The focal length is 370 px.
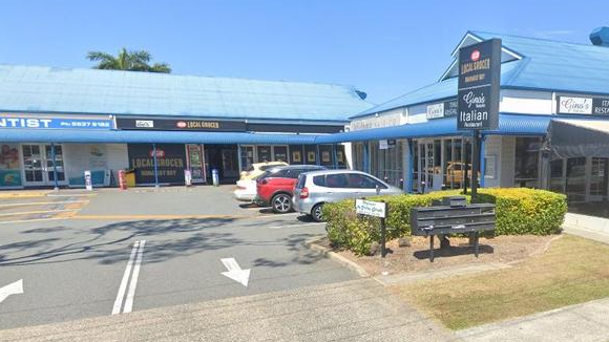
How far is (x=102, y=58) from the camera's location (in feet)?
121

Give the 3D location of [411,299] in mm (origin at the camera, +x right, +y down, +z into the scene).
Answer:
(1387, 1674, 4893)

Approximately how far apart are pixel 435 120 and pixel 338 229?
9.68 m

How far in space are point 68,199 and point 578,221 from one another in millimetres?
19481

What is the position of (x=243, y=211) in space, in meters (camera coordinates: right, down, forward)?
(-2.24, 1.47, 13.67)

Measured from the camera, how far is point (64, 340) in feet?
13.5

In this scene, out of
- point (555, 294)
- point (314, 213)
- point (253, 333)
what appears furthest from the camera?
point (314, 213)

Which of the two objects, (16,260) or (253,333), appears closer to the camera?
(253,333)

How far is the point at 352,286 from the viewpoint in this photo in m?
5.47

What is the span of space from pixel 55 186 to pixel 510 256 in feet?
75.1

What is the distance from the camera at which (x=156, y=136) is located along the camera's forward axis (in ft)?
71.9

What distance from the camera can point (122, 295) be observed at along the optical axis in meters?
5.46

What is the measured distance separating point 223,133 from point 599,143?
755 inches

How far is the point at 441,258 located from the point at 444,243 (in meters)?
0.51

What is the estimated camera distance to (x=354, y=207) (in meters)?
7.36

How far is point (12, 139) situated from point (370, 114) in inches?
756

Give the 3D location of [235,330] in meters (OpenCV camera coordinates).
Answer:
(-0.78, 1.81, 4.24)

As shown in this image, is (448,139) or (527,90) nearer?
(527,90)

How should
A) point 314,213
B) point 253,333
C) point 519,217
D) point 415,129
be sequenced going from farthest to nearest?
point 415,129
point 314,213
point 519,217
point 253,333

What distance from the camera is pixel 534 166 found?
45.4 feet

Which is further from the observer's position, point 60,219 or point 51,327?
point 60,219

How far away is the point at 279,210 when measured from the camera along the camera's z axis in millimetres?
13001

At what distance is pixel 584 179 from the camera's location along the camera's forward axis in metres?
14.5
